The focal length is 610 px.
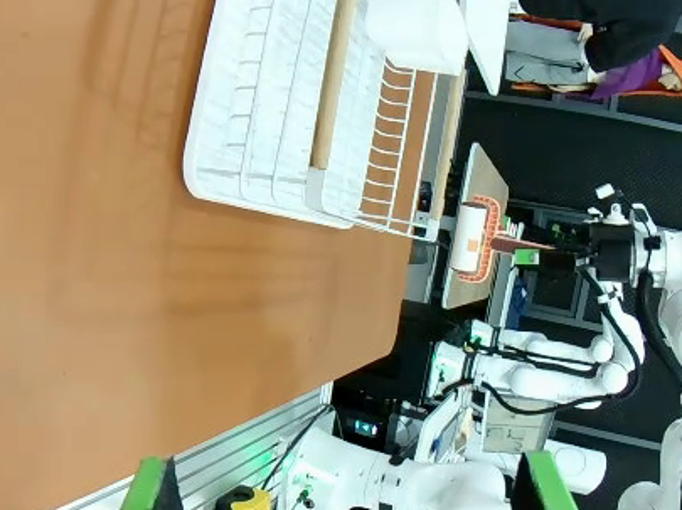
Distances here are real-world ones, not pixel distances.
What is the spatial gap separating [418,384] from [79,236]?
172.7cm

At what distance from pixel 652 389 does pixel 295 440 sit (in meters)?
3.250

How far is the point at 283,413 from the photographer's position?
1007 millimetres

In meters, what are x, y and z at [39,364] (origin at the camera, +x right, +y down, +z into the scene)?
(-0.212, 0.074, 0.388)

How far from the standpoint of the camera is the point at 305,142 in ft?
2.362

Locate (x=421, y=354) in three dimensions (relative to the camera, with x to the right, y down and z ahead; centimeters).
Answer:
(27.0, 32.9, 200.4)

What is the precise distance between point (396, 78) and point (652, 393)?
11.035ft

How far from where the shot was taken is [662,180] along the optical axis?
3489 mm

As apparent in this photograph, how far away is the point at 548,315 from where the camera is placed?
3.508m

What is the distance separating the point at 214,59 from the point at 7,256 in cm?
26.0

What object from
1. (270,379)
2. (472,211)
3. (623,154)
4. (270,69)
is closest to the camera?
(270,69)

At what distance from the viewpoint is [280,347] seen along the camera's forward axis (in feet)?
2.486

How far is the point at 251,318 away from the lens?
67.7cm

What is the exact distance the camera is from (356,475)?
3.440 ft

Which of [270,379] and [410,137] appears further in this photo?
[410,137]

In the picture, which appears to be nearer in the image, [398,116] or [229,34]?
[229,34]

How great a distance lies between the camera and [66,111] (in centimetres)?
37.8

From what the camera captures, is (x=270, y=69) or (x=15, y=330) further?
(x=270, y=69)

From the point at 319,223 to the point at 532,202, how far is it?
129.92 inches

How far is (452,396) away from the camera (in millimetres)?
2395

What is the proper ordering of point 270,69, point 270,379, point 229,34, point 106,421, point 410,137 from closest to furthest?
point 106,421 → point 229,34 → point 270,69 → point 270,379 → point 410,137

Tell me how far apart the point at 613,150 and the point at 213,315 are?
3.616 metres

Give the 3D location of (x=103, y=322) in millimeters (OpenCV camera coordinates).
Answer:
(-185, 50, 448)
